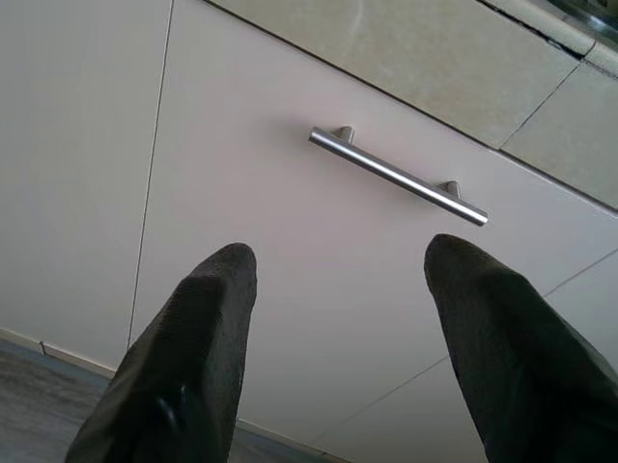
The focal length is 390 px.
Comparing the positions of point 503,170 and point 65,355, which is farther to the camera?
point 65,355

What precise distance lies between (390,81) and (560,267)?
0.232 meters

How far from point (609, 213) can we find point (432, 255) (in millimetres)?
284

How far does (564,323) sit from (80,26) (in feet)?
1.132

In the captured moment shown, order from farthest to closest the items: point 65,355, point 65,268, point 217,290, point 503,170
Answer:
point 65,355
point 65,268
point 503,170
point 217,290

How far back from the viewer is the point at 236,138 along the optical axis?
32.5cm

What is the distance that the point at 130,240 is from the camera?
17.62 inches

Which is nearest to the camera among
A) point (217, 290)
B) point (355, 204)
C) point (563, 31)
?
point (217, 290)

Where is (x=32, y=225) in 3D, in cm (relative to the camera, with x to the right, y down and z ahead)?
(-32.9, -0.3, 46.4)

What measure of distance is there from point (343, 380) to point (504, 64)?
0.468 metres

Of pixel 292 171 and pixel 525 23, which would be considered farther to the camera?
pixel 292 171

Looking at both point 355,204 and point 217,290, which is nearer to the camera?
point 217,290

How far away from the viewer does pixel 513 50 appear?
0.762 feet

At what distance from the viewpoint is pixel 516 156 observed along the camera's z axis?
0.281 meters

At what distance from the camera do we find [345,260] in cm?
39.5

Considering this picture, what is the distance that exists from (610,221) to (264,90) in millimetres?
287

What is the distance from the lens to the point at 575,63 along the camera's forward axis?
0.230 meters

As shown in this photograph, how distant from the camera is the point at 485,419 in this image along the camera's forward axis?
0.234 feet

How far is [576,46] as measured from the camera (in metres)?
0.225

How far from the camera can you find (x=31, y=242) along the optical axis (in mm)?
488

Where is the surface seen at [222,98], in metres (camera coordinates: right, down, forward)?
(-0.067, -0.100, 0.303)

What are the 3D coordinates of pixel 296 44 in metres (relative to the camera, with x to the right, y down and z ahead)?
(-0.008, -0.121, 0.258)

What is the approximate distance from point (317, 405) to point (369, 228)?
0.424m
